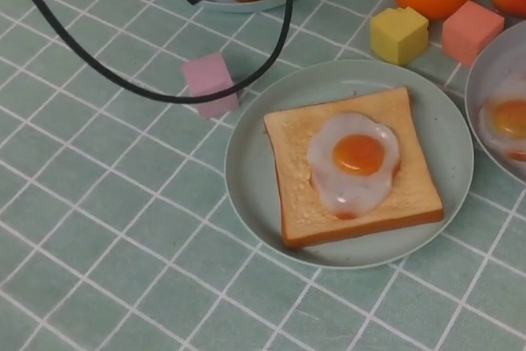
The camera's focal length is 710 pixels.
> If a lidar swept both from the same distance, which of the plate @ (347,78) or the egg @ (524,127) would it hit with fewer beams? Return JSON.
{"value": "the egg"}
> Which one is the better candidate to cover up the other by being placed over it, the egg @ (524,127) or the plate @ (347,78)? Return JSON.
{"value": "the plate"}
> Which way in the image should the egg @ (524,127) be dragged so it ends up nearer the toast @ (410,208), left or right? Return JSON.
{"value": "left"}
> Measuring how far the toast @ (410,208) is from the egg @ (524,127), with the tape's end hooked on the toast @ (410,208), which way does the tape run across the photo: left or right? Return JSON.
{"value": "right"}
